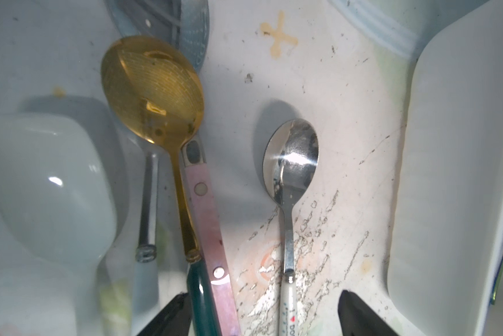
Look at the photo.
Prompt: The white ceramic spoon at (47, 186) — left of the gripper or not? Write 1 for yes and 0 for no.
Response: 1

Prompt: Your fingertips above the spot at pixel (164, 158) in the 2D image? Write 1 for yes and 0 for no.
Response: 0

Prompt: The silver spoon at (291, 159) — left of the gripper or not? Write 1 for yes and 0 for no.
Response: 0

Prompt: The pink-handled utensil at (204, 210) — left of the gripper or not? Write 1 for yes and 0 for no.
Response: 1

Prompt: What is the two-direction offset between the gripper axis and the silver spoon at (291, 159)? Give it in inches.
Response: 0.5 in right, 2.0 in up

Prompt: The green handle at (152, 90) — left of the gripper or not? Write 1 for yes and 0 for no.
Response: 1

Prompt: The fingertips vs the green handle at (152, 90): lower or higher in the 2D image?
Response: lower

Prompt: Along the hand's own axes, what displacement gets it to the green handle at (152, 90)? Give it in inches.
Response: 1.9 in left, 3.3 in up, 1.1 in forward

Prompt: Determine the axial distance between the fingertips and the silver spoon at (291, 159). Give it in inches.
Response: 1.5 in

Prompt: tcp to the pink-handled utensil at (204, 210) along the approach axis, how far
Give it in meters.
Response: 0.023 m

